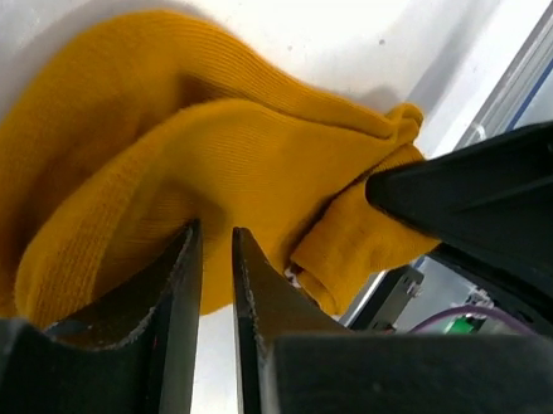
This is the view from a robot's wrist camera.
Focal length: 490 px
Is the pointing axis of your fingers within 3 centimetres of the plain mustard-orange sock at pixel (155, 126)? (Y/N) N.
